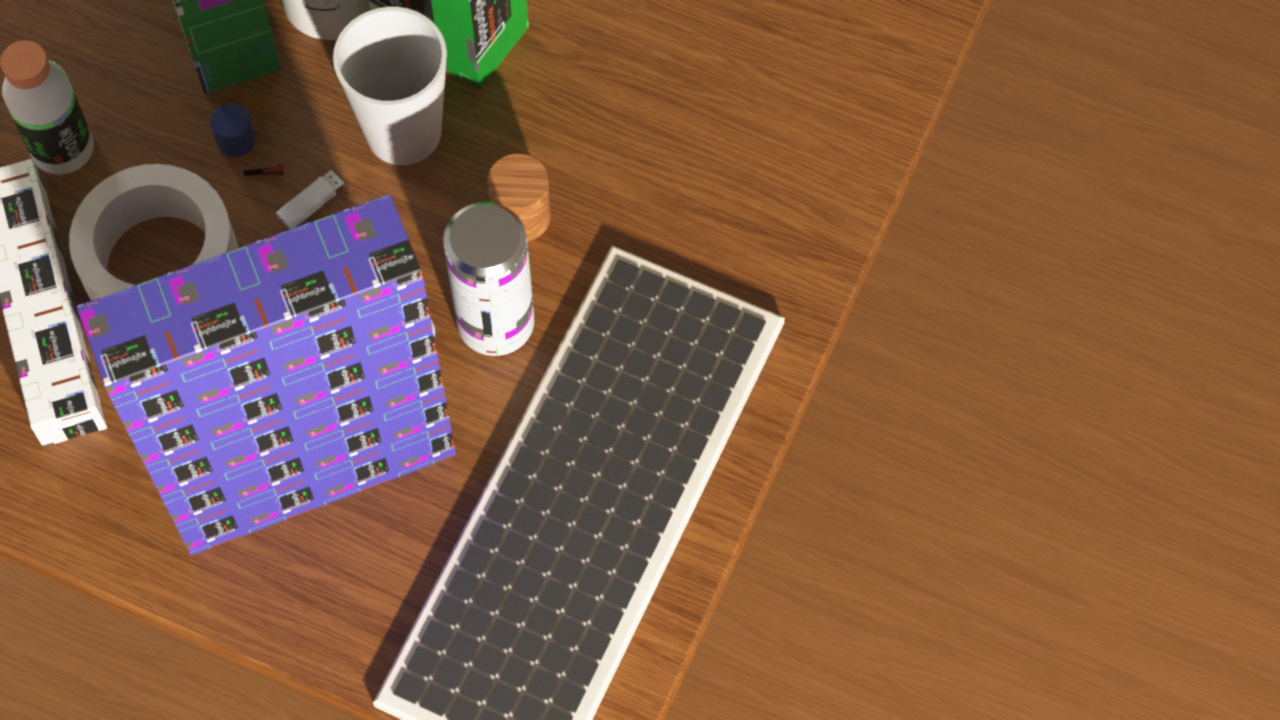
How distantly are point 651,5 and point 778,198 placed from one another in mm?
181

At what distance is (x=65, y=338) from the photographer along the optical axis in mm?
1637

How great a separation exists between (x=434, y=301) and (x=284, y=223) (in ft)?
0.398

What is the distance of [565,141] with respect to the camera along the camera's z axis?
5.706ft

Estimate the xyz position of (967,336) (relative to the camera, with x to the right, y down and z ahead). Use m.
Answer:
(0.351, -0.025, 2.624)

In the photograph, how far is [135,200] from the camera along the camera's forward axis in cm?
168.5

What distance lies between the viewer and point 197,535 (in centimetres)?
158.9

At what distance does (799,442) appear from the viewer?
2.575m

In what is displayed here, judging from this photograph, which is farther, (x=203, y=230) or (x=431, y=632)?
(x=203, y=230)

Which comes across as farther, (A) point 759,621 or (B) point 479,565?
(A) point 759,621

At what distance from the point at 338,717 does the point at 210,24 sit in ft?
3.201

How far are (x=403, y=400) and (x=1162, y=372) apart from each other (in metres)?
1.288

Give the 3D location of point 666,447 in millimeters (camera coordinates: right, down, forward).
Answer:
(18, 58, 1632)

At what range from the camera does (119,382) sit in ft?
4.443

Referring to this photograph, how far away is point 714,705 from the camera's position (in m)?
2.462

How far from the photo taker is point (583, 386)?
64.80 inches

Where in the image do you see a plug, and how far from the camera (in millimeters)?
[309, 200], 1711 millimeters

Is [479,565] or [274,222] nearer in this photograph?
[479,565]

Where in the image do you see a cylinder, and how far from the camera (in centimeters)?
[522, 191], 166.4 centimeters
